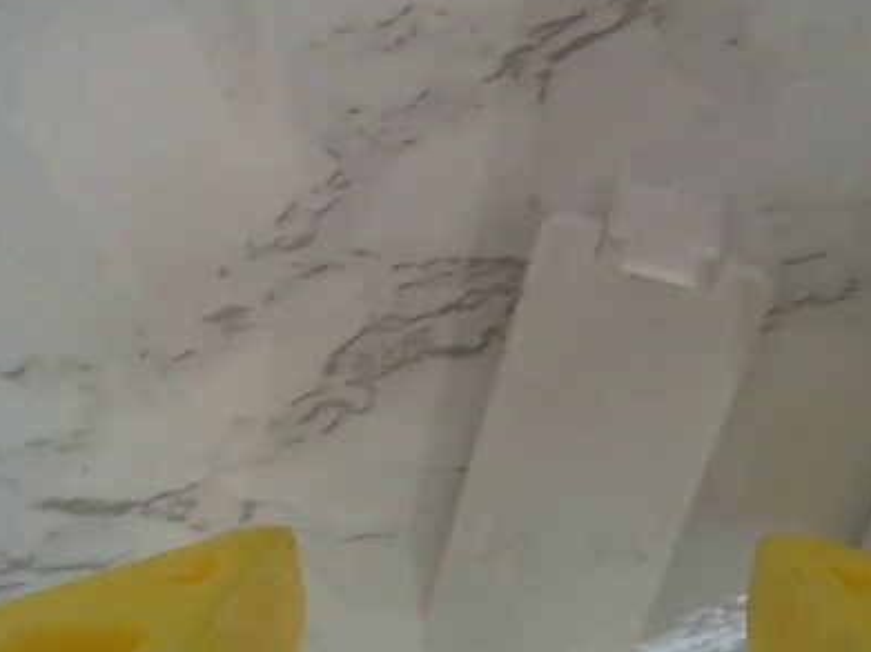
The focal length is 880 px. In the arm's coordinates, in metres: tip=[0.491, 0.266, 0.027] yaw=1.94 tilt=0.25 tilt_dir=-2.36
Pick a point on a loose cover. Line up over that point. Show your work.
Loose cover: at (591, 452)
Where the gripper would land: (538, 521)
Offset right in the image ≈ 0.007 m
Offset up in the image ≈ 0.009 m
Image right, in the arm's axes = (cos(yaw), sin(yaw)) = (cos(1.94), sin(1.94)) = (-0.361, 0.933)
Image up, in the arm's axes = (-sin(yaw), cos(yaw)) = (-0.933, -0.361)
Move = offset right · image right + offset up · image up = 0.007 · (-0.361, 0.933) + 0.009 · (-0.933, -0.361) = (-0.011, 0.003) m
New position = tip + move = (0.491, 0.266) + (-0.011, 0.003) = (0.480, 0.269) m
Length of the move = √((-0.011)² + 0.003²) = 0.011 m
Lined up to begin with (within 0.02 m)? 0.011 < 0.02, so yes
